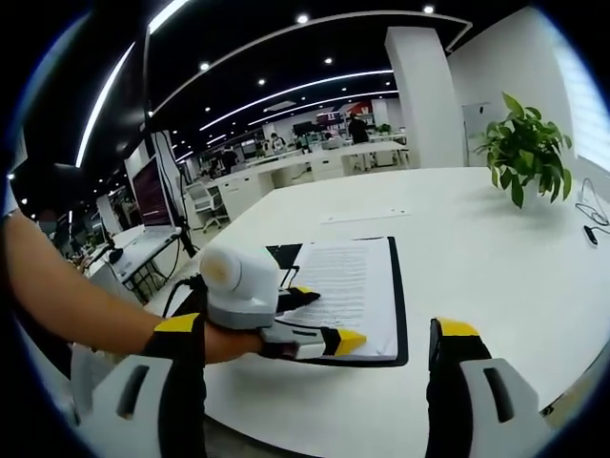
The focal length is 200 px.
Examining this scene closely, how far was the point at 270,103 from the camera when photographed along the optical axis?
16.378 feet

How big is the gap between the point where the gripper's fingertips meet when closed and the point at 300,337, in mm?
75

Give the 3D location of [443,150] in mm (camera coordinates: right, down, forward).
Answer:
(1794, -1146, 2169)

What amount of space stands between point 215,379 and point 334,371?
180mm

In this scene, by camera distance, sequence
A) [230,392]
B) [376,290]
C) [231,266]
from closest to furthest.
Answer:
[231,266] → [230,392] → [376,290]

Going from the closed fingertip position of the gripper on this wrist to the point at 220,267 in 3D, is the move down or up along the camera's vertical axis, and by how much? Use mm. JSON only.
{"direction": "up", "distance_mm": 35}

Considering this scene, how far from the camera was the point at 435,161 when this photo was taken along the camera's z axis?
2.27 metres

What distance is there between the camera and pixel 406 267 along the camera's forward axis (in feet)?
1.16

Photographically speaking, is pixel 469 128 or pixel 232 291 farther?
pixel 469 128

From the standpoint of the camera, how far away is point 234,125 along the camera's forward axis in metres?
5.17

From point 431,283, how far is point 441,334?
267mm

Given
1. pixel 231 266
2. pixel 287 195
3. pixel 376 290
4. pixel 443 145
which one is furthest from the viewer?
pixel 443 145

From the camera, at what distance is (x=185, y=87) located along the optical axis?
228.8 cm

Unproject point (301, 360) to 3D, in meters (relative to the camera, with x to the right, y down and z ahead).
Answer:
(-0.016, 0.175, 0.240)

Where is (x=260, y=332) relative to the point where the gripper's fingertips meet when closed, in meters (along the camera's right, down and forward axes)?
(-0.055, 0.034, 0.049)

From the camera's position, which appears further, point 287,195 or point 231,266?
point 287,195

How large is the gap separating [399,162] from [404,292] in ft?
15.87

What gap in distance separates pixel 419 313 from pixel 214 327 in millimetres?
273

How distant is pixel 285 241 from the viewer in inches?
22.57

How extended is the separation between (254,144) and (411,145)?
15.095ft

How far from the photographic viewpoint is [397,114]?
213.41 inches

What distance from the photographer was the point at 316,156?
2.61 m

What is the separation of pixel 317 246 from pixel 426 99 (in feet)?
8.89

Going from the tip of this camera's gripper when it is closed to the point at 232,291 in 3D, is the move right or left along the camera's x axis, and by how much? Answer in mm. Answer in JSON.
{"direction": "left", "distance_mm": 71}

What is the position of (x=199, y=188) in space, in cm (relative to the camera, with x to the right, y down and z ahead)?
(-188.7, -75.5, 292.0)

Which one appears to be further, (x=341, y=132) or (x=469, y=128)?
(x=341, y=132)

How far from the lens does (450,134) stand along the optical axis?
2041 millimetres
